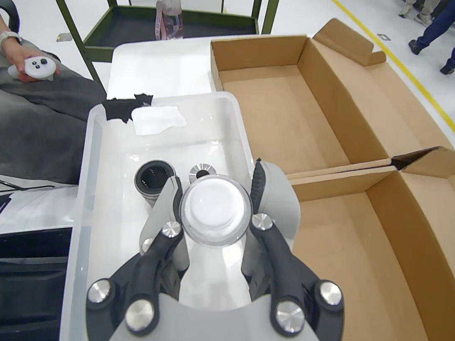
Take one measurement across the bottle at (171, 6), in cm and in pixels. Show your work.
Real size ≈ 8.9 cm
Edges: (156, 6), (180, 6)
Size in the image = 180 − 156 = 24 px
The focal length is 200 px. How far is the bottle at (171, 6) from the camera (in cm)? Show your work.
Depth = focal length × real size / size in the image = 200 × 8.9 / 24 = 74.2 cm
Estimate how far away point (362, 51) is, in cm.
46.1
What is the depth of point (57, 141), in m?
0.495
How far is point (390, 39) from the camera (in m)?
1.774
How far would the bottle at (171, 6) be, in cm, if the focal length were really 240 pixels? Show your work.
Depth = focal length × real size / size in the image = 240 × 8.9 / 24 = 89.0 cm
